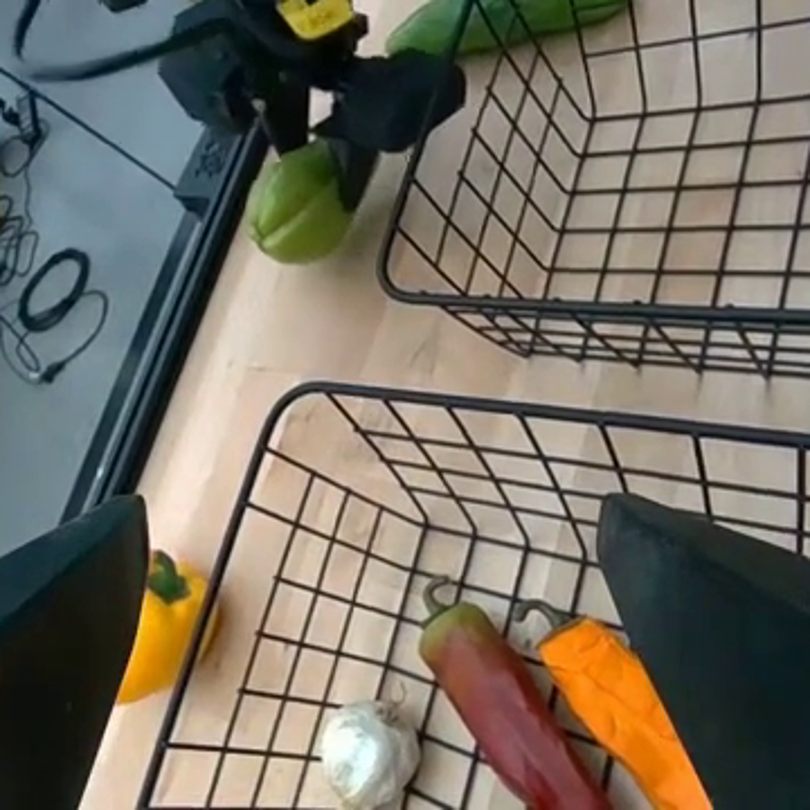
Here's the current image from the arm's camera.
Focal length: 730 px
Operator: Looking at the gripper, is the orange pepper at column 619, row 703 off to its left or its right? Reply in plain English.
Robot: From the hand's current position, the orange pepper at column 619, row 703 is to the right.
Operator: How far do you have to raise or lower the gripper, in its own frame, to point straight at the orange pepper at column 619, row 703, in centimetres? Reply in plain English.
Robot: The gripper's vertical error to the orange pepper at column 619, row 703, expressed in its own frame, is 14.9 cm down.
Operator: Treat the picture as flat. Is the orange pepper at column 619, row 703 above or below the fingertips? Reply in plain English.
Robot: The orange pepper at column 619, row 703 appears below the fingertips in the picture.
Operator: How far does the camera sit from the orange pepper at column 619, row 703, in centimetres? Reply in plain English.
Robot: The orange pepper at column 619, row 703 has a depth from the camera of 28.5 cm.
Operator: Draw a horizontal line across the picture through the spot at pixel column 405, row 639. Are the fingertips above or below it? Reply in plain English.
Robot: The fingertips appear above the spot at pixel column 405, row 639 in the picture.
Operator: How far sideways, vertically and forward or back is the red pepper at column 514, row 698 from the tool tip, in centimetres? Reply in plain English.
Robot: In the end effector's own frame, reaching the red pepper at column 514, row 698 takes a move of 7.8 cm right, 16.3 cm down and 15.1 cm forward.
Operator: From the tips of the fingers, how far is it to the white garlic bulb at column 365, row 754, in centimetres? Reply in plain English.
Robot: From the end effector fingertips to the white garlic bulb at column 365, row 754 it is 25.5 cm.
